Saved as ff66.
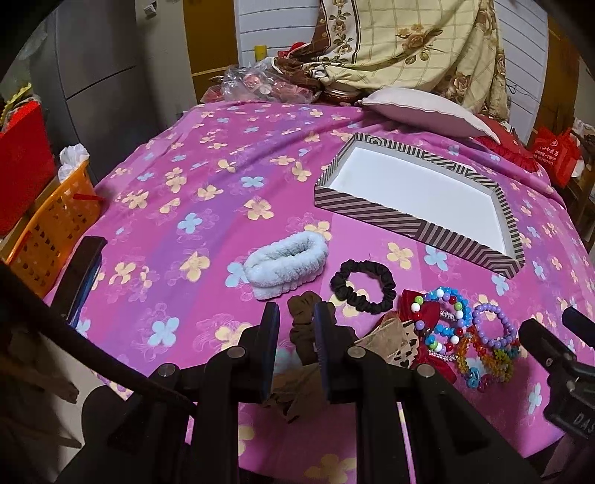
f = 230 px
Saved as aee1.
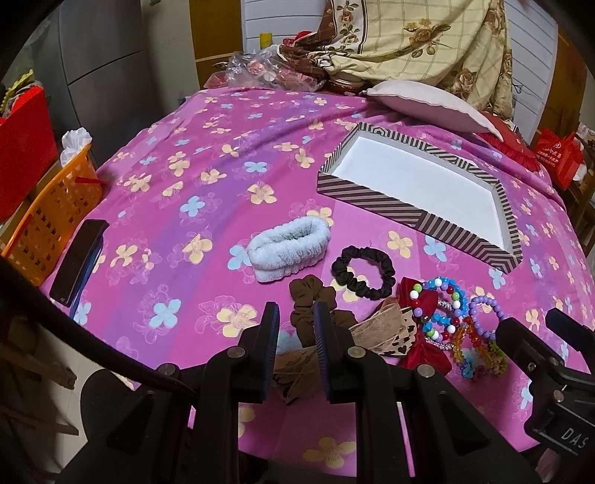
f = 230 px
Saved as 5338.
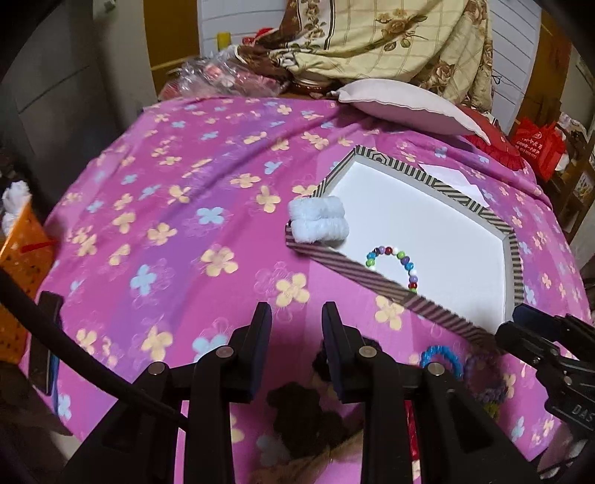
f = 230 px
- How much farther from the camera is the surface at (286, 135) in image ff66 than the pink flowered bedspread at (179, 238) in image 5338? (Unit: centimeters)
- 16.7 cm
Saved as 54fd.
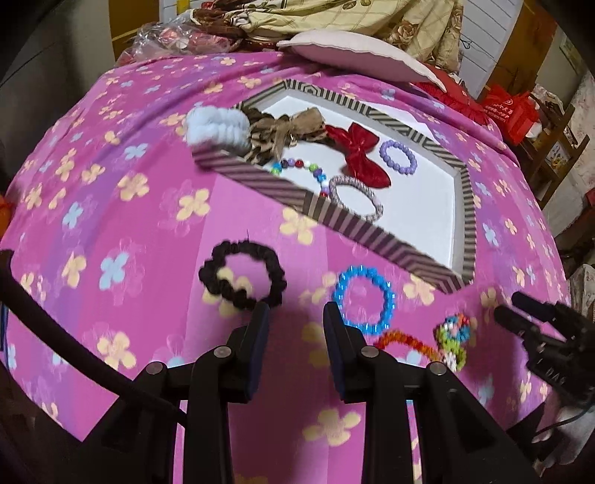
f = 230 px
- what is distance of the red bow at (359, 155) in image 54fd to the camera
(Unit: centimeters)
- roughly 25.0 cm
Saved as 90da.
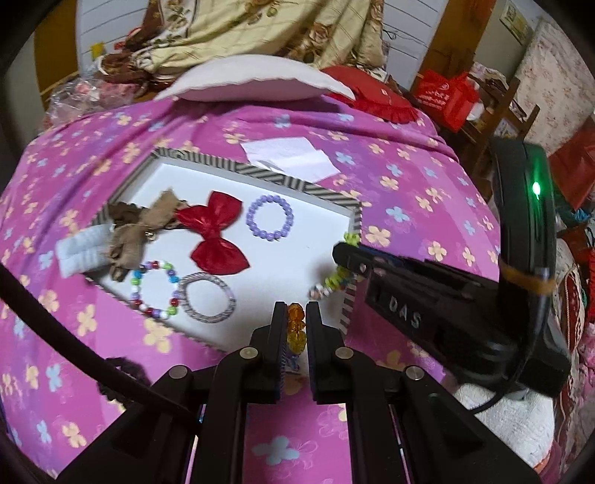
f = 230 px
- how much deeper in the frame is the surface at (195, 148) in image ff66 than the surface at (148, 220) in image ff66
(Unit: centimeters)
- roughly 17.0 cm
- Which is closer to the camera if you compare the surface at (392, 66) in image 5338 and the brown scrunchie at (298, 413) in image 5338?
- the brown scrunchie at (298, 413) in image 5338
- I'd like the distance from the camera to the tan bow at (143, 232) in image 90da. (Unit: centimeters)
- roughly 22.8 cm
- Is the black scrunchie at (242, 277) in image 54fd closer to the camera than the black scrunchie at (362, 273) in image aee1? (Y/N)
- Y
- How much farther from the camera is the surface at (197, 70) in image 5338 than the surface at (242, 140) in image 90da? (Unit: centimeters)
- 18.3 cm
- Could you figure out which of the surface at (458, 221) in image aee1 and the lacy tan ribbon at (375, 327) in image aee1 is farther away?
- the surface at (458, 221) in image aee1
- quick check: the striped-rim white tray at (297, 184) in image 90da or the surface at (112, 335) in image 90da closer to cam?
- the surface at (112, 335) in image 90da
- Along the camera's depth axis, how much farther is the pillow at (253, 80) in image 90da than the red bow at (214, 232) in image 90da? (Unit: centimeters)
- roughly 10.4 cm
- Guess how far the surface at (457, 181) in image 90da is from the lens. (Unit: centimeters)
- roughly 49.5 cm
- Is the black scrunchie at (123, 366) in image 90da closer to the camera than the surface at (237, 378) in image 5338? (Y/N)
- N
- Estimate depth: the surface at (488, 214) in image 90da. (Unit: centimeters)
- roughly 46.1 cm
